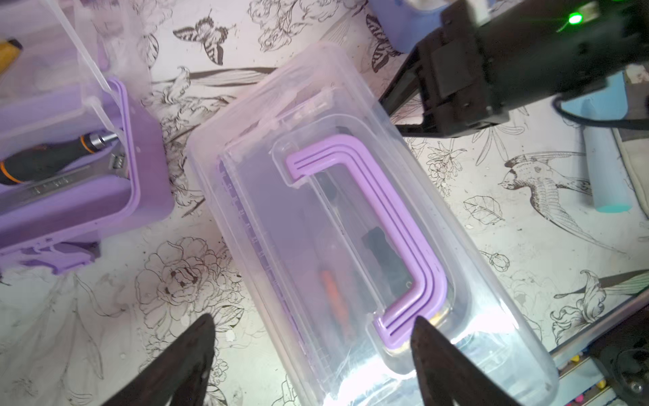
Q1. Give me the depth of the point at (x=518, y=297). A rough figure will do.
A1. roughly 266 millimetres

Q2. Calculate the distance from the point at (x=494, y=46) to the point at (x=494, y=385). A rough figure will do.
A2. roughly 170 millimetres

Q3. Give me the range from the camera to the point at (x=107, y=196). A rough figure will do.
A3. roughly 304 millimetres

Q4. I wonder if the point at (x=494, y=385) is further away from the camera than the point at (x=555, y=229). Write 1 for yes and 0 for no.
A4. 0

Q5. Checking: how far is the point at (x=77, y=392) from my camera right now? A rough figure will do.
A5. roughly 262 millimetres

